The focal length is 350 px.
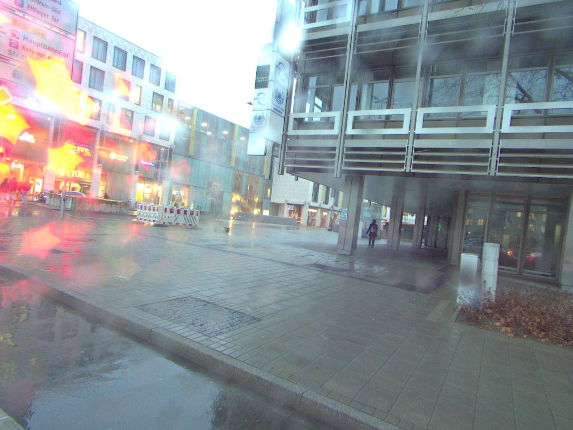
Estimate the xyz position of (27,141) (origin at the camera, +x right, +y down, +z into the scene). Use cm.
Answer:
(-2803, -767, 4020)

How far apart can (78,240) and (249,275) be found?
21.0 ft

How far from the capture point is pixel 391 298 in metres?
6.99

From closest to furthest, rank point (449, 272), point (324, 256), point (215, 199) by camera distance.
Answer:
point (449, 272), point (324, 256), point (215, 199)

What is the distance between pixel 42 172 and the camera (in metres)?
51.8

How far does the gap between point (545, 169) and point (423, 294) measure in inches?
246

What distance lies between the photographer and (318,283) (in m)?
7.56

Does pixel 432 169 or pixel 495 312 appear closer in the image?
pixel 495 312

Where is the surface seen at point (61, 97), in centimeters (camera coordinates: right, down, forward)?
(-652, -328, 1075)

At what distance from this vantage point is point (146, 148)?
180ft

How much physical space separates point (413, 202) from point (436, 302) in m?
17.4

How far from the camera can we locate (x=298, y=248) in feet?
48.4

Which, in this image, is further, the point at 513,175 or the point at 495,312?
the point at 513,175

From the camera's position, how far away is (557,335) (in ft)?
17.5

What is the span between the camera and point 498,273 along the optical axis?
695 cm

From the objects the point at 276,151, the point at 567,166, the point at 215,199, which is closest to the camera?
the point at 567,166

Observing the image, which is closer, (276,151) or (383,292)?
(383,292)

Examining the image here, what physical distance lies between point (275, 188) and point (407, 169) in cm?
6897

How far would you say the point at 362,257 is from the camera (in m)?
13.8

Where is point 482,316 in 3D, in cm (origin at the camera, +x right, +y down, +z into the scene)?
(327, 162, 567)

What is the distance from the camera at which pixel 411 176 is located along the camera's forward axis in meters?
12.5

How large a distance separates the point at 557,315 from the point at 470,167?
6694 mm

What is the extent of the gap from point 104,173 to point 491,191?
49.8m
